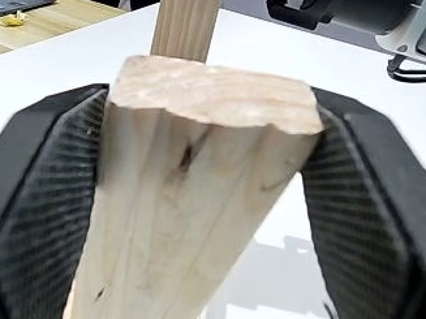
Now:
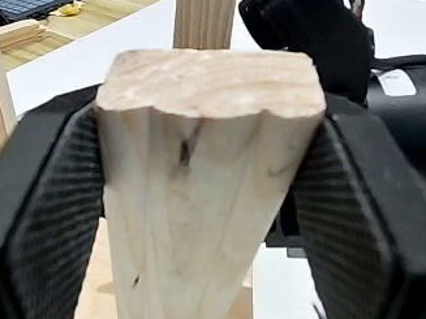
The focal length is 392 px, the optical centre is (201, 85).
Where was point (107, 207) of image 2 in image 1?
on the gripper
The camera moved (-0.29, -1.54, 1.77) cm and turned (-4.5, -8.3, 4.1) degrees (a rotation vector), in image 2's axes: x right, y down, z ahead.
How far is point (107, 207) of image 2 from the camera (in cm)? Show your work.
Same point in image 1: it moves with the camera, so can't triangulate
Depth ≈ 9.3 cm
